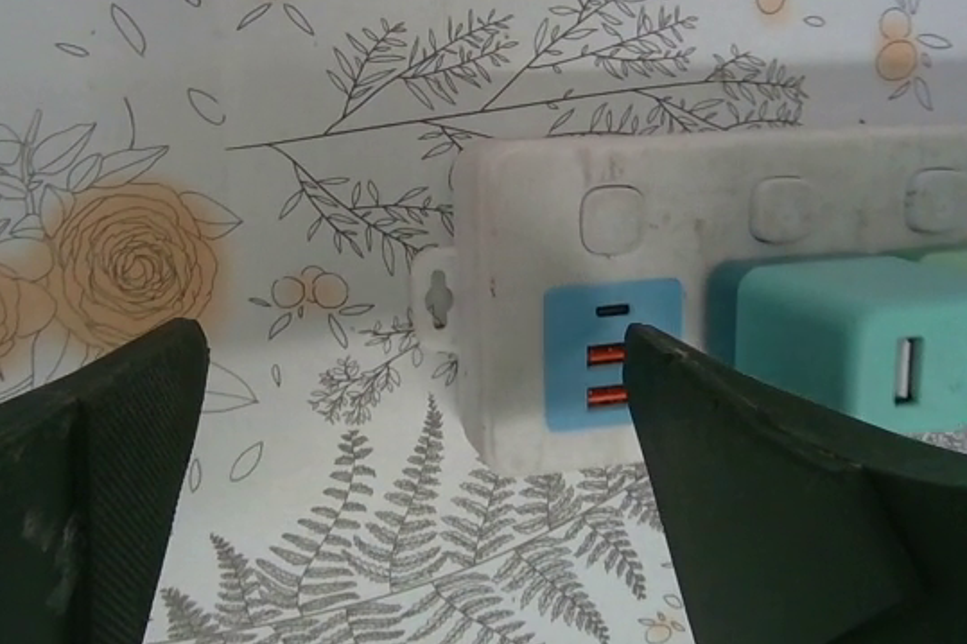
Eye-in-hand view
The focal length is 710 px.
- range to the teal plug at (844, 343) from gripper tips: 8.0 centimetres
